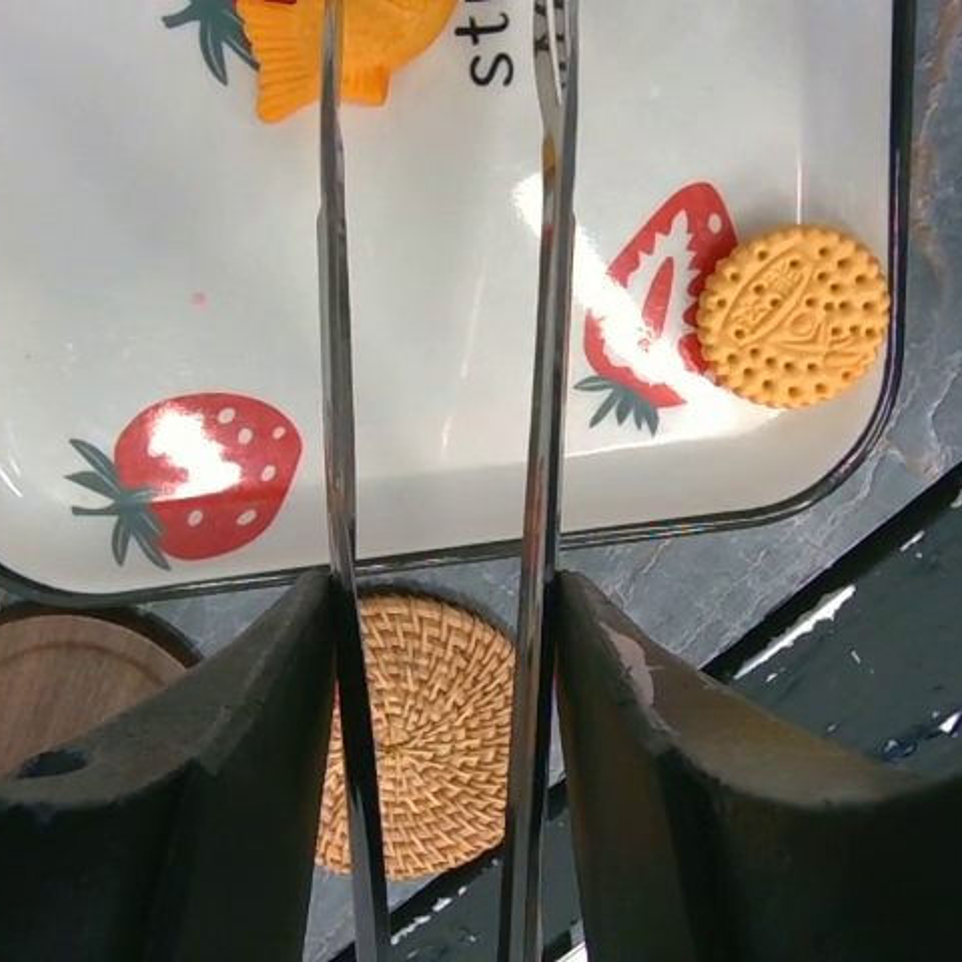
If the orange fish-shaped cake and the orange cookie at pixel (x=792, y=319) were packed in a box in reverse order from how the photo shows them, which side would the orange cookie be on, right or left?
Left.
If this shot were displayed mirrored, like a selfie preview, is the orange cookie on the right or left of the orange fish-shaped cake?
Left.
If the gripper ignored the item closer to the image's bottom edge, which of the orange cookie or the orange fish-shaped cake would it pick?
The orange fish-shaped cake.
